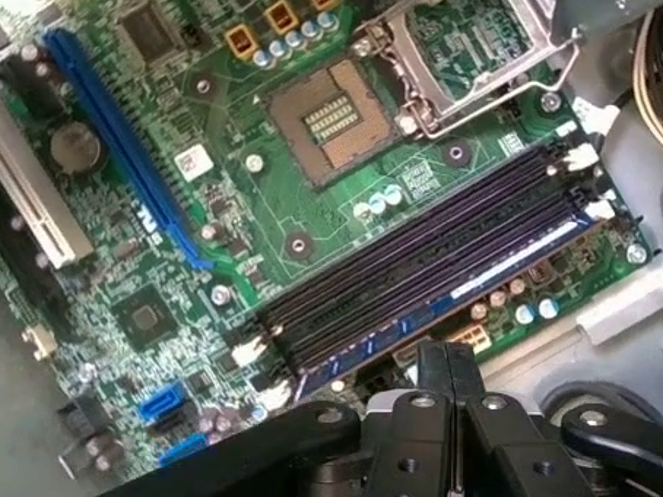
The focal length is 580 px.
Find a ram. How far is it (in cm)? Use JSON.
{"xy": [434, 293], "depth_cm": 23.2}
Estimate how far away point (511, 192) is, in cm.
23.2
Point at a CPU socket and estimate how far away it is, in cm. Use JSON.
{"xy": [332, 117], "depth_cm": 23.5}
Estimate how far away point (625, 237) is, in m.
0.239
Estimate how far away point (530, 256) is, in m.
0.210
